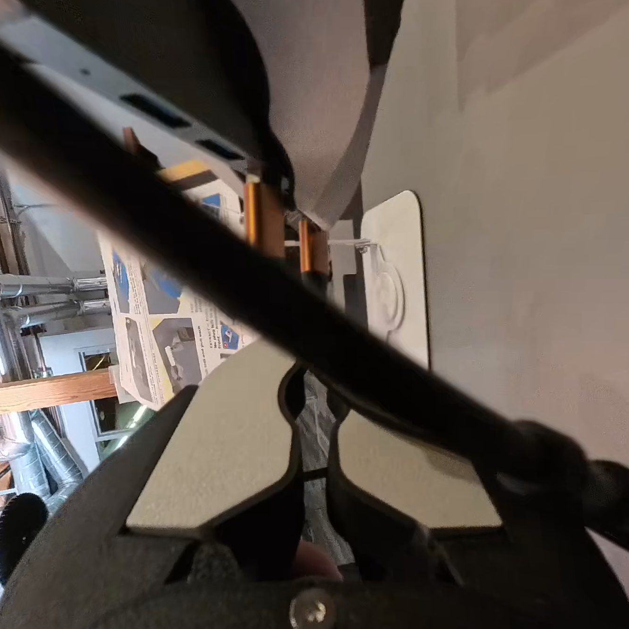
Of the spot at (541, 192) and the spot at (13, 352), which one is farther from the camera? Answer: spot at (13, 352)
Depth to the spot at (415, 249), please. (in cm) Answer: 41
What depth would a depth sensor at the camera report for the spot at (413, 217) (cm)? Answer: 41
In this picture, how far from the camera is the spot at (202, 120) (cm)? Answer: 8
i need the depth for the spot at (443, 529)
(in cm) Answer: 6
How far back from the lens is the spot at (43, 236) (cm)? Answer: 423
Measure how far the spot at (43, 236) and the spot at (13, 352) are from each other. (in cm) Answer: 192
